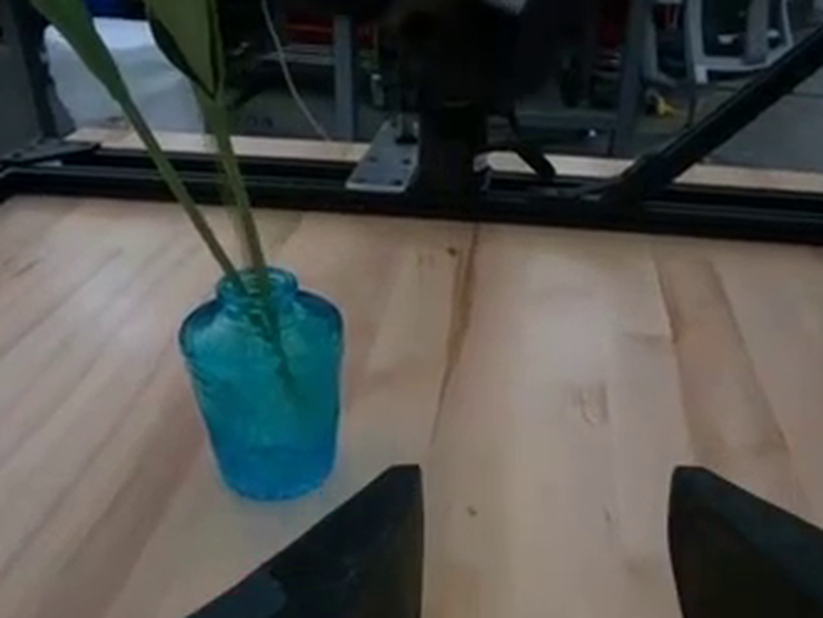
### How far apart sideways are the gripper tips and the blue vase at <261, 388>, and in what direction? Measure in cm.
Left by 10.2 cm

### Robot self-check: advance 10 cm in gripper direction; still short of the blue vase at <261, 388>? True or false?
True

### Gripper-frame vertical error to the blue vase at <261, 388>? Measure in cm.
Down by 6.4 cm

